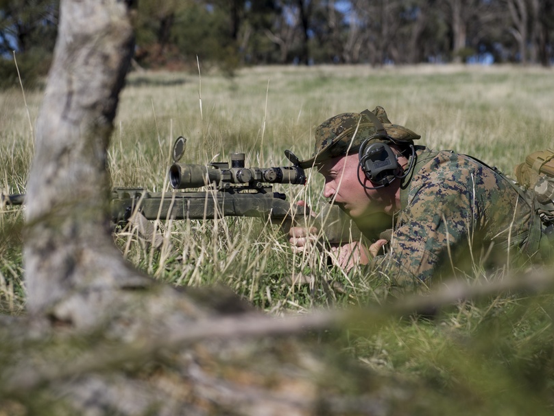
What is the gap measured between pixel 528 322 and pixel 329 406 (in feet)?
6.01

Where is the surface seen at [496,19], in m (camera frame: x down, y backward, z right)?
(-20.86, -66.31, 24.35)

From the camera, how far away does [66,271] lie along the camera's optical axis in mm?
1664

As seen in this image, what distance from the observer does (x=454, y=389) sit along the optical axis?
1.94 meters

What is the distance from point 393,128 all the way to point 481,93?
14576mm

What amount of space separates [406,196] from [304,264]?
740mm

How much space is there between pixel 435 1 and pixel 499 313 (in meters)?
59.8

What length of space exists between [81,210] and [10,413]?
0.57m

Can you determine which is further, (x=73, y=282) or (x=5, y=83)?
(x=5, y=83)

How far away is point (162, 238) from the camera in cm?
314

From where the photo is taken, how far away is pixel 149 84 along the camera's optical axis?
24.4m

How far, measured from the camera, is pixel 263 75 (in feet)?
98.1

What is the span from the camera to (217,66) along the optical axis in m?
28.6

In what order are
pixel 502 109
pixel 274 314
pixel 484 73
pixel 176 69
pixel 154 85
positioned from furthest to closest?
1. pixel 176 69
2. pixel 484 73
3. pixel 154 85
4. pixel 502 109
5. pixel 274 314

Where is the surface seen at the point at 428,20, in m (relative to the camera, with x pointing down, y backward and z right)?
(-20.41, -65.18, 16.53)

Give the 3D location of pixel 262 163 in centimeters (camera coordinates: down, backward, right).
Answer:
(-33, -449, -11)

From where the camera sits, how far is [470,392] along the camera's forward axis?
1644 millimetres

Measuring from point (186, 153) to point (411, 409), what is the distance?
16.4 ft

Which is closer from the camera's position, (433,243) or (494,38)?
(433,243)

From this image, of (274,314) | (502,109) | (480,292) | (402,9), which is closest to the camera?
(480,292)

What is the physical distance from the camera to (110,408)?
1434 millimetres

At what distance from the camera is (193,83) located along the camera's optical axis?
24.4 meters

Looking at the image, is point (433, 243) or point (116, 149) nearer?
point (433, 243)
